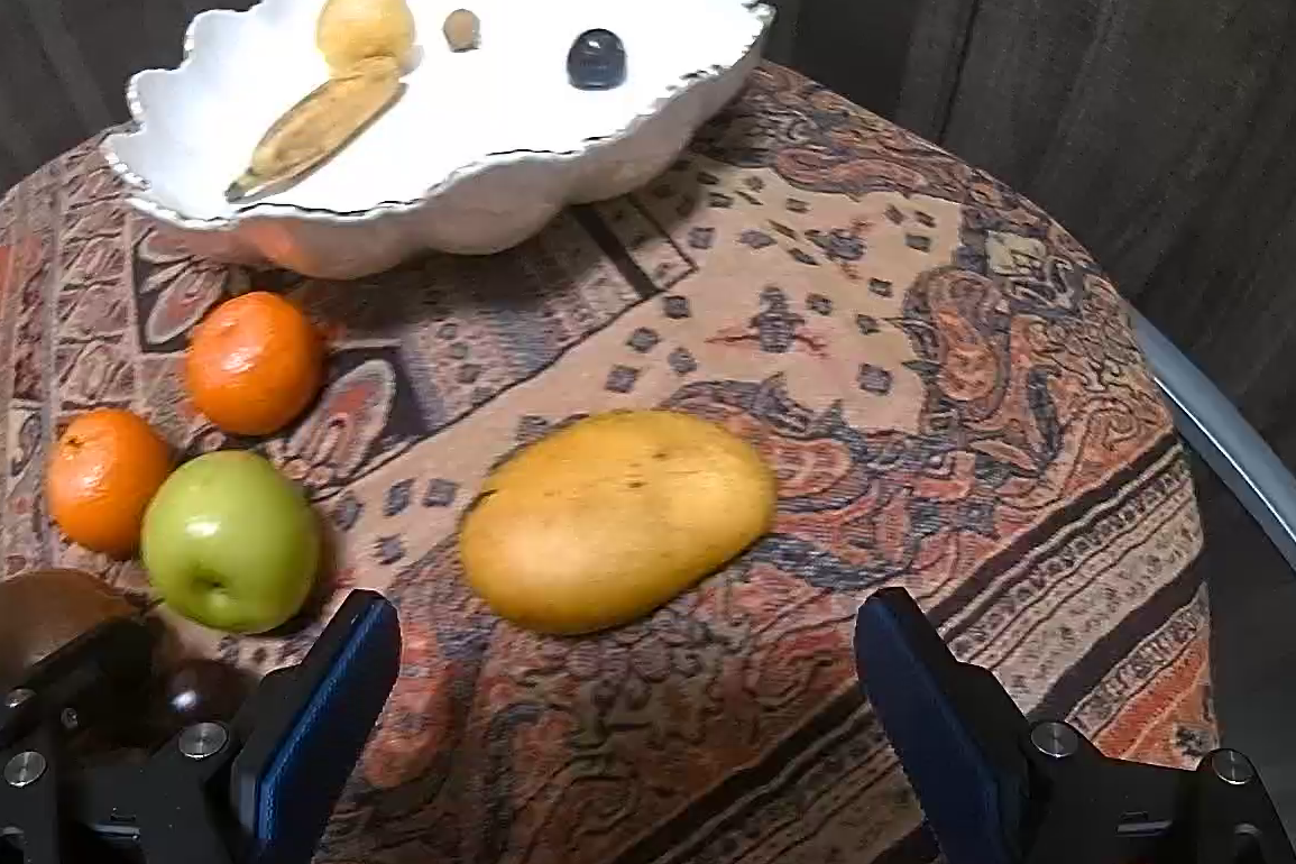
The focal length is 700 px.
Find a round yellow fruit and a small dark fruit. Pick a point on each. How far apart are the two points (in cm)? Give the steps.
Round yellow fruit: at (613, 514), depth ≈ 15.0 cm
Small dark fruit: at (594, 63), depth ≈ 28.5 cm
Offset in the image plane ≈ 17.9 cm
Depth offset = 28.5 − 15.0 = 13.5 cm
Straight-line distance = √(offset in the image plane² + depth offset²) = √(17.9² + 13.5²) = 22.4 cm
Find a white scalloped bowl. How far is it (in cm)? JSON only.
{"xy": [506, 180], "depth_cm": 17.3}
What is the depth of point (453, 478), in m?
0.195
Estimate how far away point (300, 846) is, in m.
0.066
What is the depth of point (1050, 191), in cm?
29.4
